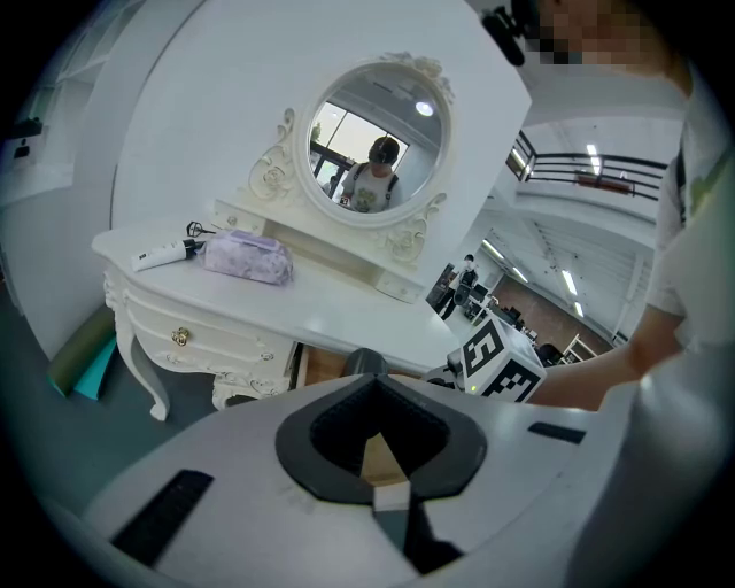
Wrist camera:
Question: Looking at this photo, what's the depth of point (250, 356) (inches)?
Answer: 10.8 inches.

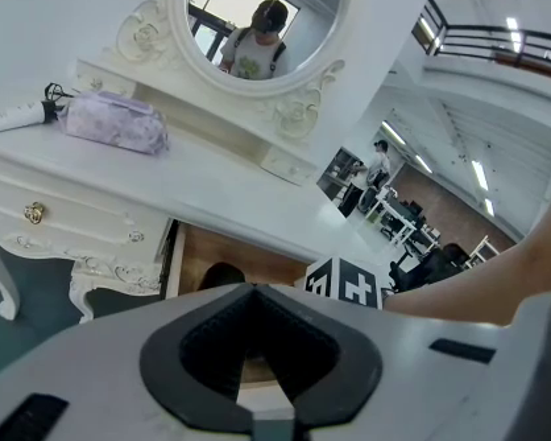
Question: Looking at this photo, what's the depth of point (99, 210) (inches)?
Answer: 8.6 inches.

